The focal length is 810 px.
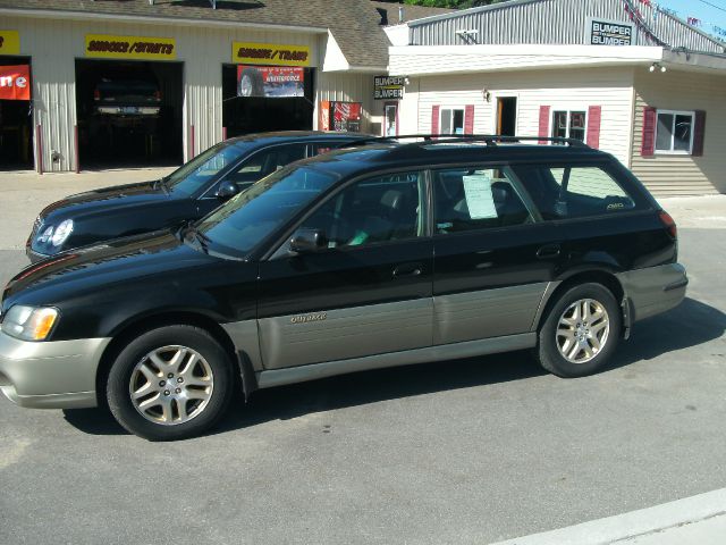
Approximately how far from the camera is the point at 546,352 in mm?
5938

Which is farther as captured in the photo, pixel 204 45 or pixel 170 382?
pixel 204 45

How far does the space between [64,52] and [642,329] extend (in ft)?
63.1

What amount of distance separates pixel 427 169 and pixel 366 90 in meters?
22.2

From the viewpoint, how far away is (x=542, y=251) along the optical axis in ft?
19.0

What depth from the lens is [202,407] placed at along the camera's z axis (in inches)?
194

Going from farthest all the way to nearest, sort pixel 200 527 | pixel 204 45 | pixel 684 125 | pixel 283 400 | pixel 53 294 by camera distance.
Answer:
pixel 204 45, pixel 684 125, pixel 283 400, pixel 53 294, pixel 200 527

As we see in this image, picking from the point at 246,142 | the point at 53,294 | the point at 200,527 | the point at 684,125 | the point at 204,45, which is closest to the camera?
the point at 200,527

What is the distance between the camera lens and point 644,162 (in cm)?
1839

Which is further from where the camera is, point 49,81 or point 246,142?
point 49,81

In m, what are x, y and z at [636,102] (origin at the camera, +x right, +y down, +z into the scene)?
(5.97, -3.70, 17.75)

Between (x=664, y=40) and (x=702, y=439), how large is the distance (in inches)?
1159

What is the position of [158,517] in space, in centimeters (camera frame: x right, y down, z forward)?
(-100, 119, 398)

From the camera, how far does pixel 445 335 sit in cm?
554

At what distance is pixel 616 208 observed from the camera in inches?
248

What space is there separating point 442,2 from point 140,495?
5409 centimetres

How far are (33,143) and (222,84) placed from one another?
6174mm

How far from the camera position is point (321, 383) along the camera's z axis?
19.7ft

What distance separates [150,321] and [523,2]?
982 inches

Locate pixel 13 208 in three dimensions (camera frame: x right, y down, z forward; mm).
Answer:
(-6804, -1246, 15836)

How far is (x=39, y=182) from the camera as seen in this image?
67.6 ft

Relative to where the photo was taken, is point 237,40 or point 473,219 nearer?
point 473,219

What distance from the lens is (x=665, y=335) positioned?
23.9ft
